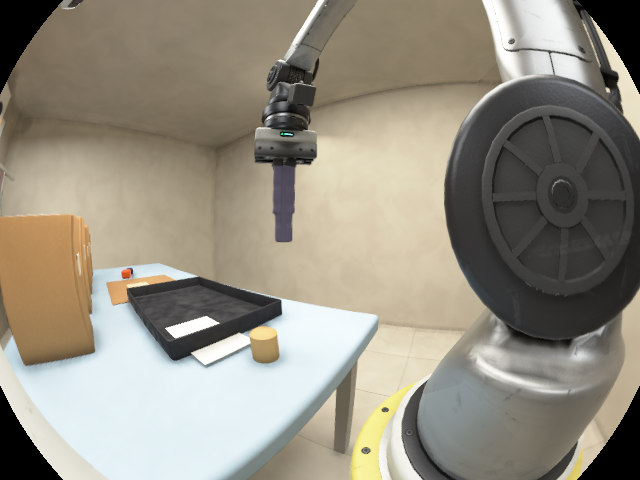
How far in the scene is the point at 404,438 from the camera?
0.227 ft

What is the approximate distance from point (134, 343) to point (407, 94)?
2.77 m

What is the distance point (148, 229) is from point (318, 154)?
2712mm

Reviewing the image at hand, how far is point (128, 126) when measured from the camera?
1884 millimetres

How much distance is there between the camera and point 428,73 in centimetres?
150.3

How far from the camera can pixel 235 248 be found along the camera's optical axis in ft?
10.66

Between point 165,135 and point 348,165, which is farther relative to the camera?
point 165,135

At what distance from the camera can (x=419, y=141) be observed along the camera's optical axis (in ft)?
6.00

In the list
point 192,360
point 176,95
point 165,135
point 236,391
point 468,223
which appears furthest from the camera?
point 165,135

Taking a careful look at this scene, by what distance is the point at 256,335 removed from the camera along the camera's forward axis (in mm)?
355

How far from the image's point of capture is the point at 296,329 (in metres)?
0.51

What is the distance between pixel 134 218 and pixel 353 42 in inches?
135.73

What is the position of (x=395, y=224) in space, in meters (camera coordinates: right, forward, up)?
(0.753, 2.018, 0.155)

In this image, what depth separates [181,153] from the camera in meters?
2.85

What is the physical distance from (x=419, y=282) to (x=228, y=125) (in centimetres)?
328.8

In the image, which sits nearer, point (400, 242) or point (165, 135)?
point (400, 242)

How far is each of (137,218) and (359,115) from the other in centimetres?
333.5

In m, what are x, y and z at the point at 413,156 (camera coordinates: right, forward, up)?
(0.941, 1.877, 0.840)

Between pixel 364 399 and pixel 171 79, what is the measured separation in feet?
10.59

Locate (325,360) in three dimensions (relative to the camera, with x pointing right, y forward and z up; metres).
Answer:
(0.011, 0.368, -0.235)

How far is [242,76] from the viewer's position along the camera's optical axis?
1.64 metres

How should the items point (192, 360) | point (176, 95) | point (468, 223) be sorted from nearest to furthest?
point (468, 223) < point (192, 360) < point (176, 95)

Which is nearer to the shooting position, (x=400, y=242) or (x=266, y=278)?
(x=400, y=242)
